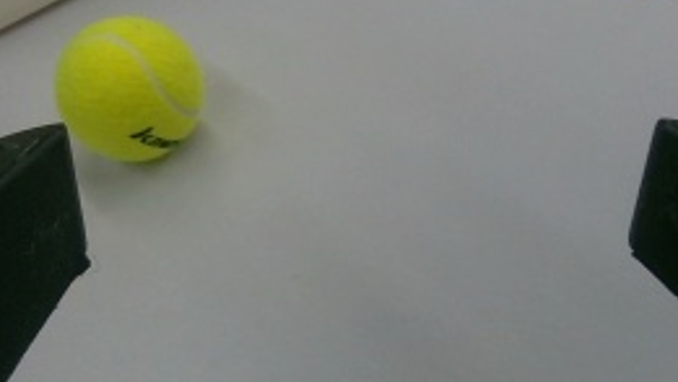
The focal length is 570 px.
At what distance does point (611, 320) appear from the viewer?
21.9 centimetres

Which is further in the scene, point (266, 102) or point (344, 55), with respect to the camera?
point (344, 55)

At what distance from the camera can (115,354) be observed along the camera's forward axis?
0.21m

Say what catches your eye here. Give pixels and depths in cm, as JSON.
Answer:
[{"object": "ball", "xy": [128, 89], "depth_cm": 22.9}]

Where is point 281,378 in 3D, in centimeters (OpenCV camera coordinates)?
(-2.1, 6.7, 20.8)

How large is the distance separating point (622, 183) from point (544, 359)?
0.10 metres

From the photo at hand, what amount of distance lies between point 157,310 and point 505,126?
18.5cm

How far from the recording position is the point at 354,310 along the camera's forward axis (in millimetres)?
224

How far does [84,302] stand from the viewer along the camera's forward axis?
0.23 metres

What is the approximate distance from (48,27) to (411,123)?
0.24 metres

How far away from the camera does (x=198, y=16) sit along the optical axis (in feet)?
1.15

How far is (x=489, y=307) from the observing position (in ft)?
0.73

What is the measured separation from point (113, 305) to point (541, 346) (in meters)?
0.17

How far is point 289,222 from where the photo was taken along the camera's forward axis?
25.0 cm

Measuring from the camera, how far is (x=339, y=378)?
0.681ft

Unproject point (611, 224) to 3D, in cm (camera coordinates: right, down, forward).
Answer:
(11.6, 1.4, 24.7)

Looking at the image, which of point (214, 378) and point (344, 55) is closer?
point (214, 378)

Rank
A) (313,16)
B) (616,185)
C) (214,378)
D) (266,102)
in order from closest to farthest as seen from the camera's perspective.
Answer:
(214,378)
(616,185)
(266,102)
(313,16)
